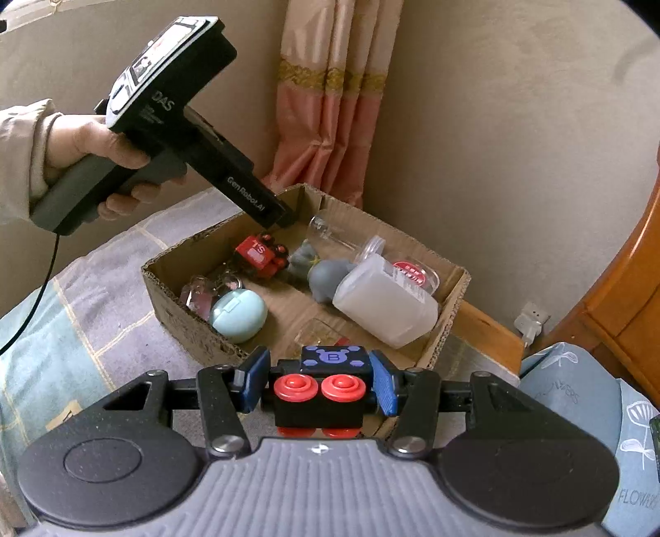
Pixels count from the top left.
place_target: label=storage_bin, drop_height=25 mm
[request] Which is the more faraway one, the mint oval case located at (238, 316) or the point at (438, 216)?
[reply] point at (438, 216)
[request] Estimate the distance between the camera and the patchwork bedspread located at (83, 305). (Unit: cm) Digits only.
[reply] 27.7
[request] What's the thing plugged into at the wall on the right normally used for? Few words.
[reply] supplying mains electricity
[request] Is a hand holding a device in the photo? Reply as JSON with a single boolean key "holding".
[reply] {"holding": true}
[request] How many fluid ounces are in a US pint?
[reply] There are 16 US fluid ounces in a US pint.
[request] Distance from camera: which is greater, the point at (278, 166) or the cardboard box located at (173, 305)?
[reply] point at (278, 166)
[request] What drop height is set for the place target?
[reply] 25 mm
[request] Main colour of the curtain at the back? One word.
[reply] Pink
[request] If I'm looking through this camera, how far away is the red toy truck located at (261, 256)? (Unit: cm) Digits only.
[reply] 32.4
